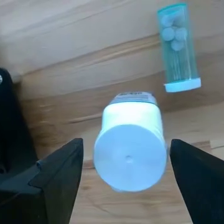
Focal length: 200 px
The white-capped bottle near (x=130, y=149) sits 0.094 m from the camera.
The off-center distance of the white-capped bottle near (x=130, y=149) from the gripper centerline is 0.002 m left.
